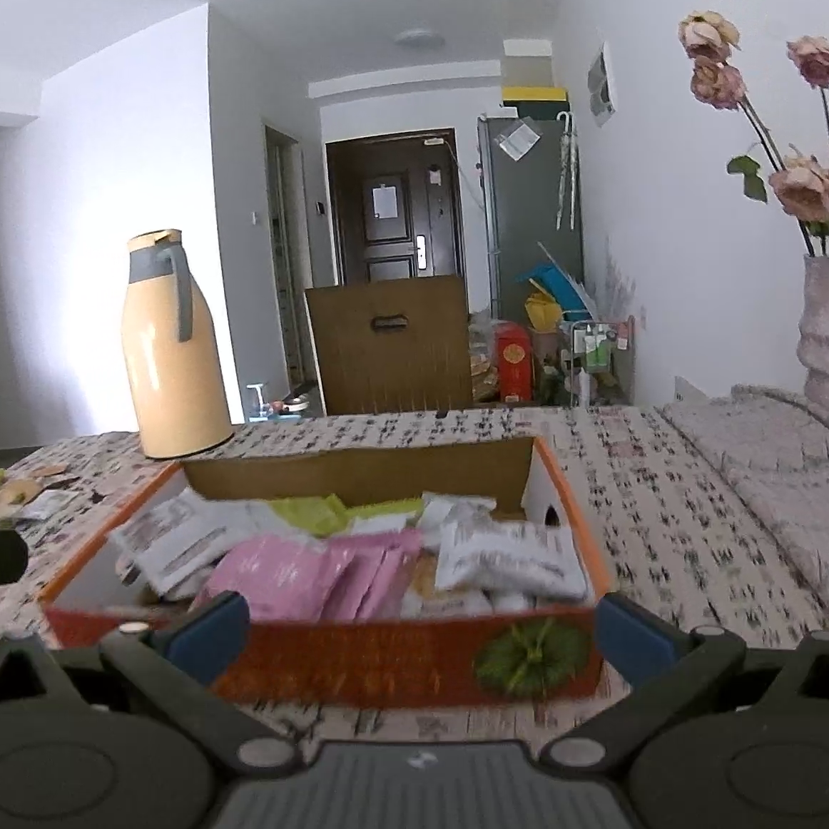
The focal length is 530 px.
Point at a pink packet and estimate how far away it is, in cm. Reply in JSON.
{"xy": [285, 579], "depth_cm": 28.9}
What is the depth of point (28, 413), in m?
3.03
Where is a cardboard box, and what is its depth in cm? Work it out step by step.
Pixel: (392, 344)
Edges: (315, 353), (468, 341)
Apparent size = √((468 - 315)² + (353 - 341)²) = 153 px
Actual size ≈ 37.3 cm
Distance from the camera = focal length × actual size / apparent size = 530 × 37.3 / 153 = 129.2 cm
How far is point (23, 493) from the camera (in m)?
0.54
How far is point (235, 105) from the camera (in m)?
2.48
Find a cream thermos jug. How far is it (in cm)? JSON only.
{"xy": [166, 318], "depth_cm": 60.7}
